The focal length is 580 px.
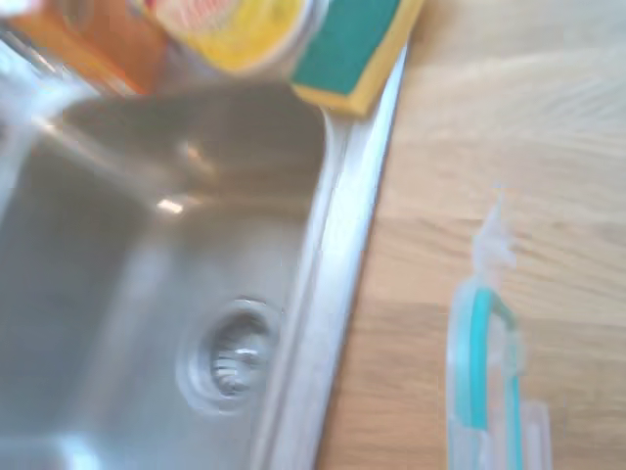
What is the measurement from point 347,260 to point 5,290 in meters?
0.343

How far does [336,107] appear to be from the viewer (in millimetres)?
381

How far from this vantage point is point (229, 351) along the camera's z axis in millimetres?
502

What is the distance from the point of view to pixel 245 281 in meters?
0.512

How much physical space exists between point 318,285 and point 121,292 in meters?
0.314

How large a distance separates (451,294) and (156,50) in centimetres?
33.6

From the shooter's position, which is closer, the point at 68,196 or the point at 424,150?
the point at 424,150

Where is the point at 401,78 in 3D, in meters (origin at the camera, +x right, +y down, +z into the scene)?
(0.052, -0.103, 0.381)

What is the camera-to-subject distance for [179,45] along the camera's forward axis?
19.63 inches

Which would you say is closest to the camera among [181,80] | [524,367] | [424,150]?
[524,367]

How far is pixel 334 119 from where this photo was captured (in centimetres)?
39.3

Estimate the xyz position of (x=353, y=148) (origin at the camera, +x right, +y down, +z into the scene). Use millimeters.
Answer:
(21, -58, 377)

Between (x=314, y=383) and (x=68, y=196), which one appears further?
(x=68, y=196)

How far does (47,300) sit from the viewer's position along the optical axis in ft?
1.809

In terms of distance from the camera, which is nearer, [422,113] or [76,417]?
[422,113]

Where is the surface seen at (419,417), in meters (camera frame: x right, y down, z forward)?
(0.051, 0.093, 0.305)

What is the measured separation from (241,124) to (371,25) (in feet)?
0.455

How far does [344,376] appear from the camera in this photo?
0.333 m

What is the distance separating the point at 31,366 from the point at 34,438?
0.213ft

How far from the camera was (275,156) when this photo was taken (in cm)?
47.0

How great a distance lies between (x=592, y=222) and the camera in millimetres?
296

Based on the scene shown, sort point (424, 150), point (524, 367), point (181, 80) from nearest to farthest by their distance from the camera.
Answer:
point (524, 367) → point (424, 150) → point (181, 80)
